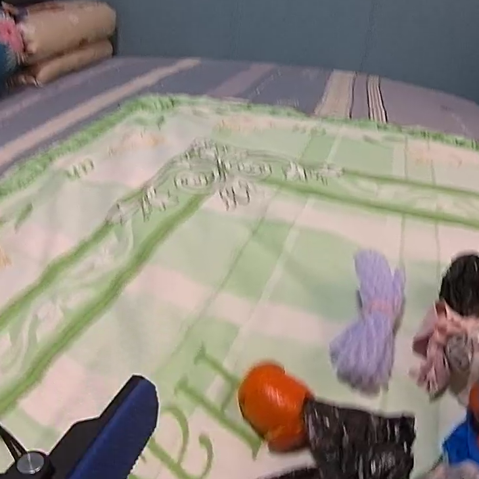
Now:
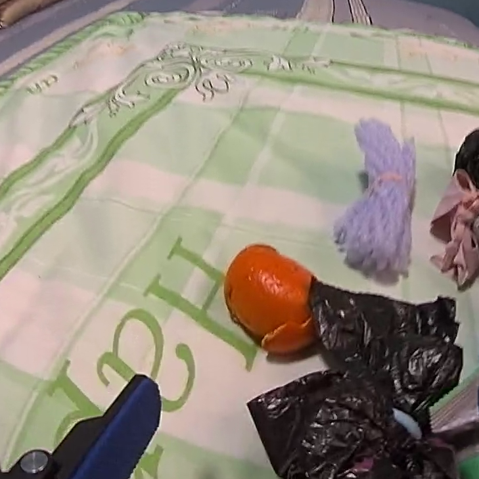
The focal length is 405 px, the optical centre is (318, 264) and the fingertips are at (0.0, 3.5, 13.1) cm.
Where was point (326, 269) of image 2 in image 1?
[320, 384]
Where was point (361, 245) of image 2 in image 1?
[348, 364]
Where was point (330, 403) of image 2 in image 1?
out of view
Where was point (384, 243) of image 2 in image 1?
[367, 365]
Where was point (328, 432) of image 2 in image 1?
out of view
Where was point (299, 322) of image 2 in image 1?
[294, 427]
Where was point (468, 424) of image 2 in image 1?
out of view
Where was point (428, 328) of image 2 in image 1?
[394, 435]
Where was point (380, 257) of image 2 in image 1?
[364, 375]
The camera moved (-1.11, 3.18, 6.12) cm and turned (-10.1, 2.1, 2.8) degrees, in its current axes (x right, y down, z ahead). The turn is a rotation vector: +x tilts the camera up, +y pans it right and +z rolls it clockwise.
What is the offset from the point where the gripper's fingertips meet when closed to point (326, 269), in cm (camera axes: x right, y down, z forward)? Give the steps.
Match in image 1: (320, 384)
Lens distortion: too large to triangulate
Depth by eye ≈ 24.6 cm
Right of the camera = (x − centre x) × depth ÷ focal length = (326 − 318) × 24.6 ÷ 405 = 0.5 cm
Down from the camera = (y − centre y) × depth ÷ focal length = (269 − 264) × 24.6 ÷ 405 = 0.3 cm
From the fingertips = (right, down, depth) − fingertips = (0.5, 0.3, 24.6) − (0.0, 3.5, 13.1) = (0.5, -3.2, 11.5) cm
If I closed now, would that point be between the fingertips? no
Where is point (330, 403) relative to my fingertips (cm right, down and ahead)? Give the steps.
Match in image 1: out of view, so can't triangulate
Depth by eye ≈ 14.0 cm
Right of the camera ≈ 0.5 cm
Down from the camera ≈ 5.0 cm
From the fingertips = (right, down, depth) − fingertips = (0.5, 5.0, 14.0) − (0.0, 3.5, 13.1) = (0.5, 1.5, 0.9) cm
If I closed now, would that point be between the fingertips? maybe
